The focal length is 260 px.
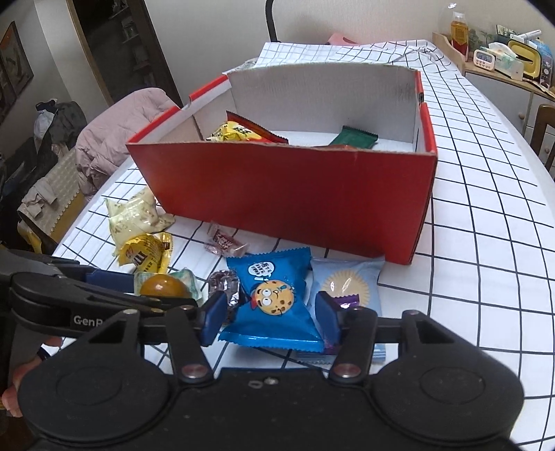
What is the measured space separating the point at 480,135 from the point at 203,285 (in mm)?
457

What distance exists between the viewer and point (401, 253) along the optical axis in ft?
0.613

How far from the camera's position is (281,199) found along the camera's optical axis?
19.4 centimetres

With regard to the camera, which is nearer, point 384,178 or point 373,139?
point 384,178

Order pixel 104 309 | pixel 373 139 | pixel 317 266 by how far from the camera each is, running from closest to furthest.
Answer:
pixel 104 309 < pixel 317 266 < pixel 373 139

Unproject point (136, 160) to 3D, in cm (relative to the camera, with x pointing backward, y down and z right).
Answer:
(-23.8, -8.0, -14.4)

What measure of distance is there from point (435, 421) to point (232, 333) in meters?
0.143

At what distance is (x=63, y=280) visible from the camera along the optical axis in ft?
0.382

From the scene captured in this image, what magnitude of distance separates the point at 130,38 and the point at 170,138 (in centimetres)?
316.3

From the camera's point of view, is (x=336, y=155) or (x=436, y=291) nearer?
(x=336, y=155)

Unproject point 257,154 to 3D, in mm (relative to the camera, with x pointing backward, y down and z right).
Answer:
(-163, -53, -10)

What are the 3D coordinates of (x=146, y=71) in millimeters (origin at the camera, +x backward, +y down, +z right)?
(-2501, -2079, -1595)

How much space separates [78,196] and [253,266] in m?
1.872

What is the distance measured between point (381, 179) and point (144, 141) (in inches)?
9.56

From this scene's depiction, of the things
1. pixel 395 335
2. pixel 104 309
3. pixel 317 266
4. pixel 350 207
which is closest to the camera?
pixel 395 335

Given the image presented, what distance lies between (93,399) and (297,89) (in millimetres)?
378

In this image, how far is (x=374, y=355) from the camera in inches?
5.88

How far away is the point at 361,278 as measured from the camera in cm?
18.0

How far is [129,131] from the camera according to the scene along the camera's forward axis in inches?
34.33

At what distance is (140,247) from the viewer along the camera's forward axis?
22.4 cm

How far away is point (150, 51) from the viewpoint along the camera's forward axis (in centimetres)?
198.9

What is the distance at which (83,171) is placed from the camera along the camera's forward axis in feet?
2.972

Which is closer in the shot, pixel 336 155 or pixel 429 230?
pixel 336 155
